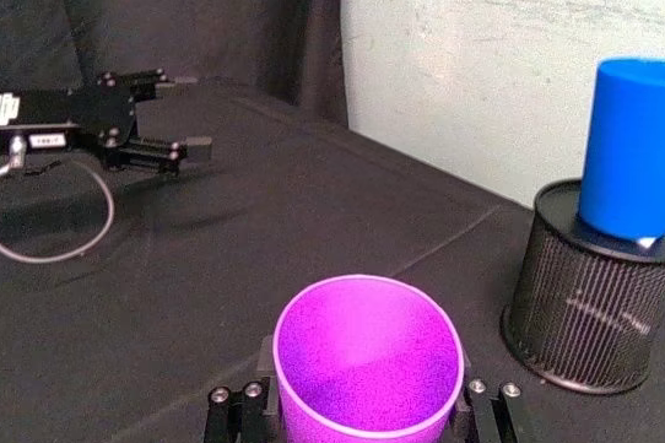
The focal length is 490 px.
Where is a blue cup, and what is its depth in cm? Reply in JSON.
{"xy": [654, 117], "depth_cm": 21.2}
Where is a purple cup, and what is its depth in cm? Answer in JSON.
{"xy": [368, 352], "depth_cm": 16.4}
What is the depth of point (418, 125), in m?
0.926
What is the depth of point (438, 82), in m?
0.855
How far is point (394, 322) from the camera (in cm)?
15.8
